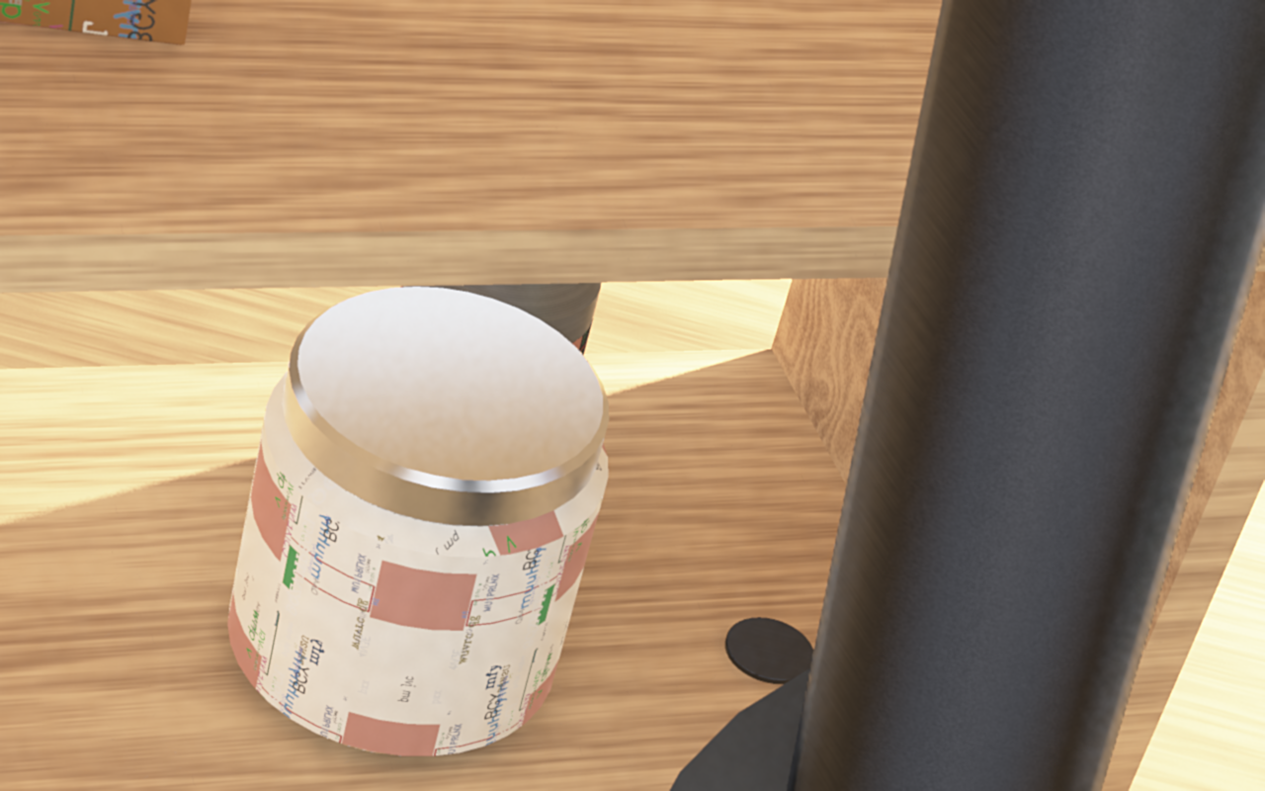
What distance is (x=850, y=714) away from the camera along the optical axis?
0.582 metres

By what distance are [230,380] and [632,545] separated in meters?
0.130

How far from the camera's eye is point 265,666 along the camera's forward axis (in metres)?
0.803

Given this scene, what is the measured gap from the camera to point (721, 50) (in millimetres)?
708

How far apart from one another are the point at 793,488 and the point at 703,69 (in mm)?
260

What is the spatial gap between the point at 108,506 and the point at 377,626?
0.403 ft

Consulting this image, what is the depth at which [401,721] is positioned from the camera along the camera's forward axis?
0.794 metres

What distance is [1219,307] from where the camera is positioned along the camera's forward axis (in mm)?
510

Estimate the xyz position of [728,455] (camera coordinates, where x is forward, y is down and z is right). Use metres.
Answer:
(0.942, 0.018, 0.029)

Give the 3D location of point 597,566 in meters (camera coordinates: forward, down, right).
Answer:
(0.888, 0.049, -0.010)

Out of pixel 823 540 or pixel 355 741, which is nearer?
pixel 355 741

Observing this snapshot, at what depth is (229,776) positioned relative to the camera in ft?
2.594

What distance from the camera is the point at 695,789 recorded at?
2.112 feet

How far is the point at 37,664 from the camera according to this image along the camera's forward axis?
80.8 centimetres

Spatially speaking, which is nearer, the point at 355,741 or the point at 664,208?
the point at 664,208

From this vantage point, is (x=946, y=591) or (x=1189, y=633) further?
(x=1189, y=633)

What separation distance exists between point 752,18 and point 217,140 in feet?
0.484

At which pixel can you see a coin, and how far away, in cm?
(768, 650), 87.2 cm
